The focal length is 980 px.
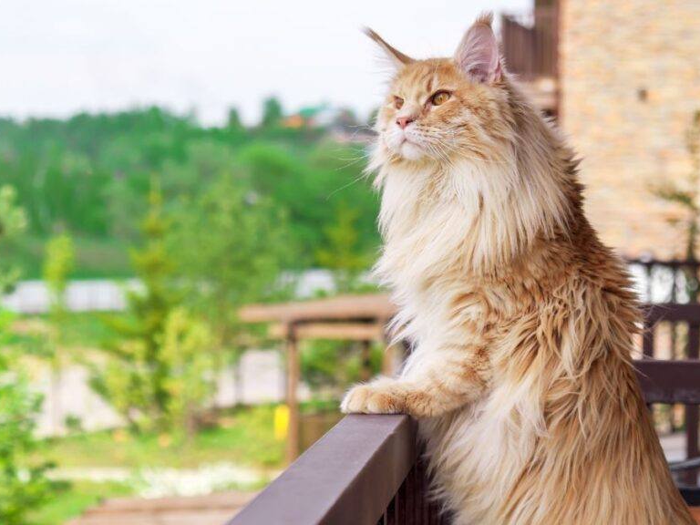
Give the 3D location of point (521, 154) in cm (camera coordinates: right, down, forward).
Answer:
(27, -17, 158)

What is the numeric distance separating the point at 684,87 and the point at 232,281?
11870mm

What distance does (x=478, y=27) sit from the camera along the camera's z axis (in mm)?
1593

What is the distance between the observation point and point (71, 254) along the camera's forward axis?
65.6 feet

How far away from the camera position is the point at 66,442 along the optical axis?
1891 cm

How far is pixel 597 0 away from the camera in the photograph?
385 inches

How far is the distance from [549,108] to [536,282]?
351 inches

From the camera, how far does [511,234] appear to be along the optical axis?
1.51 metres

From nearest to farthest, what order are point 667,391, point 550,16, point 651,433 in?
point 651,433 < point 667,391 < point 550,16

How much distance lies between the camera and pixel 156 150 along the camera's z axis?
29.2 metres

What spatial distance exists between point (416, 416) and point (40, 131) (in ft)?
97.0

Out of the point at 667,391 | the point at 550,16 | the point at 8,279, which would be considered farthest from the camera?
the point at 550,16

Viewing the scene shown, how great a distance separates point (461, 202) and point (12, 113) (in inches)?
1209

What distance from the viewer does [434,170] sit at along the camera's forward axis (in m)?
1.62

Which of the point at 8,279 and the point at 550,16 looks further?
the point at 550,16

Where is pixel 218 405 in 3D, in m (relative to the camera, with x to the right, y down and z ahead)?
(-2.85, 3.09, 21.08)

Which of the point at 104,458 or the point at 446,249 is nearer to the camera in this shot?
the point at 446,249

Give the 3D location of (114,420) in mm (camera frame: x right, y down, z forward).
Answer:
(-5045, 3387, 20768)

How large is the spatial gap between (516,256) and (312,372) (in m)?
16.9

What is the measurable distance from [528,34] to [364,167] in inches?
355

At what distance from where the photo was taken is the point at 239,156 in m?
29.4

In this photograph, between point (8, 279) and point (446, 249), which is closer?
point (446, 249)

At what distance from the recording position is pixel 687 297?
20.0ft
